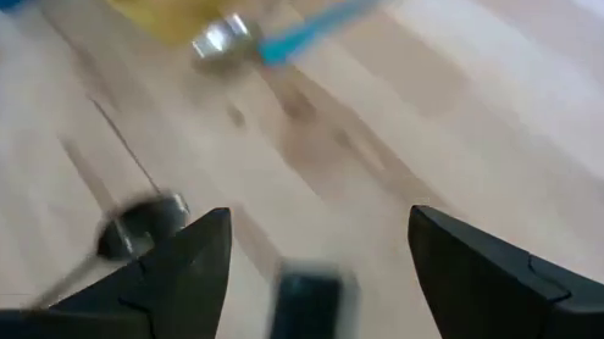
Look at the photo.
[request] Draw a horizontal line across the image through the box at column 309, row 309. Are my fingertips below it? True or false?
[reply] False.
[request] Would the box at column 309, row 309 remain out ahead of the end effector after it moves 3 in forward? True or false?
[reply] False.
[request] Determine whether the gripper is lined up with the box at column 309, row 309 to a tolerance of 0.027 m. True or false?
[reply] False.
